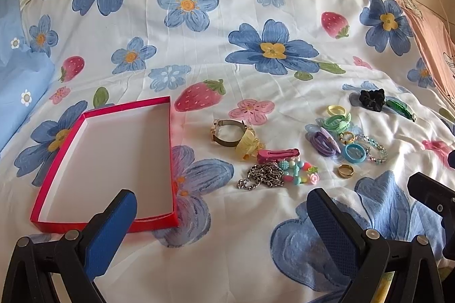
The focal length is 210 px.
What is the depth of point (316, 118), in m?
0.341
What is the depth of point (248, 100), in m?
0.405
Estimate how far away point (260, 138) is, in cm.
31.7
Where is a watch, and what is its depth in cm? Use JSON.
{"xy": [227, 132], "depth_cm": 34.0}
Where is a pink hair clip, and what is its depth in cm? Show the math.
Location: (277, 154)
Opposite edges: (256, 156), (298, 155)
Size in the image = √((298 − 256)² + (156 − 155)²) = 42 px
Actual size ≈ 5.8 cm
Depth = focal length × actual size / size in the image = 210 × 5.8 / 42 = 29.0 cm
